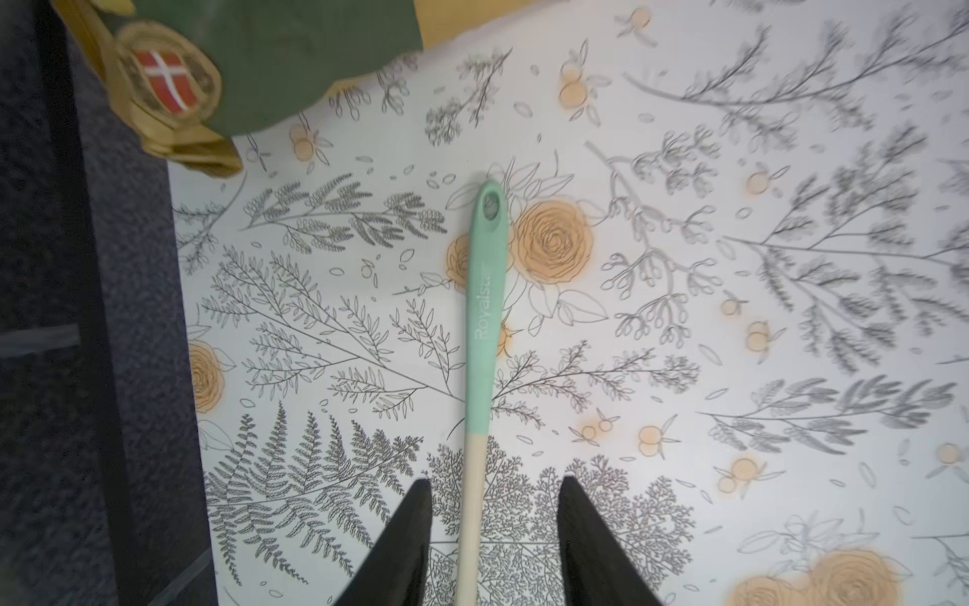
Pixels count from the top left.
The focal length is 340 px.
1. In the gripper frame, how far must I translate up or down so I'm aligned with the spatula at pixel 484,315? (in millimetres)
up: 7 mm
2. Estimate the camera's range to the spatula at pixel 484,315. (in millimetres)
approximately 166 mm
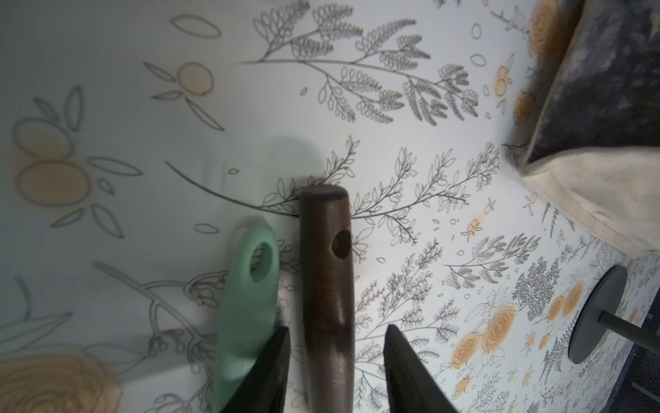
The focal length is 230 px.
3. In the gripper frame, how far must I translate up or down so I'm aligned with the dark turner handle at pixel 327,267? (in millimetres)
up: 35 mm
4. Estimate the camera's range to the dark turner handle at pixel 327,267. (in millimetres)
approximately 78 mm
